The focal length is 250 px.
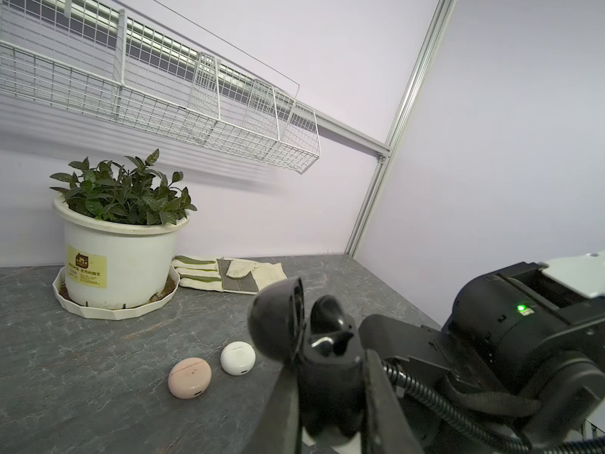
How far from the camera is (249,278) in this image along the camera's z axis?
0.60 meters

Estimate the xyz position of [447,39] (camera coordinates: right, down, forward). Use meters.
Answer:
(0.470, -0.568, 0.777)

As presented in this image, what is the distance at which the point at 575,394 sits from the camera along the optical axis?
118mm

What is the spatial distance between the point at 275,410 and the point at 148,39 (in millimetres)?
535

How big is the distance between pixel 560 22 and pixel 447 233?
0.56 metres

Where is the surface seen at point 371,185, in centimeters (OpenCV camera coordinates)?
(26.7, -14.7, 94.4)

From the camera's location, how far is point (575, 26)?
53.9 cm

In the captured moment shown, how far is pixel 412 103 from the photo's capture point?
0.84m

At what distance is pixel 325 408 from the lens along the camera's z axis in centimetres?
6.9

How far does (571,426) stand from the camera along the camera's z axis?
0.12 metres

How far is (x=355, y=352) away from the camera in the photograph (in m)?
0.08

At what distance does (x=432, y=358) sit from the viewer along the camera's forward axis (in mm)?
151

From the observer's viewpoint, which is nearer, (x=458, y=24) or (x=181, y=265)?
(x=181, y=265)

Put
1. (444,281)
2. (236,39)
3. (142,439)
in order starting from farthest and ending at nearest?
(444,281)
(236,39)
(142,439)

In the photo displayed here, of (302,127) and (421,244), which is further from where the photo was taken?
(421,244)

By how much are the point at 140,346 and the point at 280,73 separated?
539 millimetres

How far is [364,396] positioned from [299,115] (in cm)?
61.6
